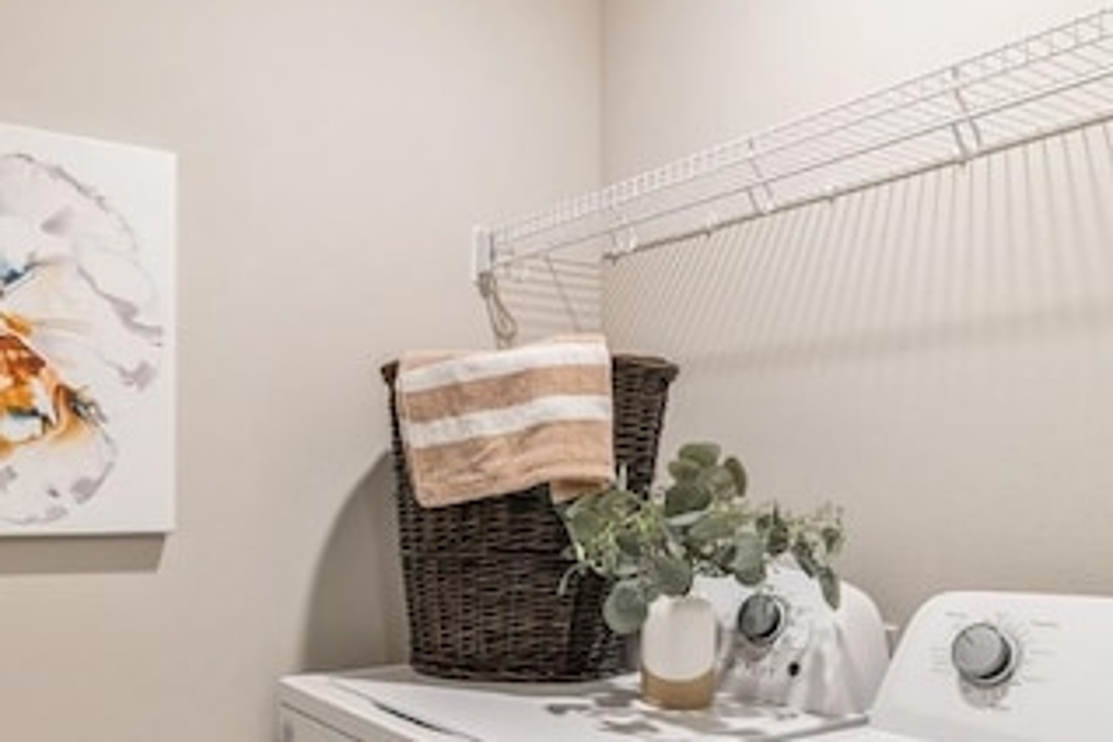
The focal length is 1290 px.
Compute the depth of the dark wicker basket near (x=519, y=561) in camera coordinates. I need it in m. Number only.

1.718

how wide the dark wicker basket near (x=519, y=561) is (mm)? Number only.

405

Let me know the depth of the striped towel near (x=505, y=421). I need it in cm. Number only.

165.5

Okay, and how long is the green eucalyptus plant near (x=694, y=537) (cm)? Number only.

32.9

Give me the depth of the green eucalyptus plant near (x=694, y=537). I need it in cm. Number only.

153.6

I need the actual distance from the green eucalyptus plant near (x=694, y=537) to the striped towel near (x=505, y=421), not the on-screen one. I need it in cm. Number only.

29.4

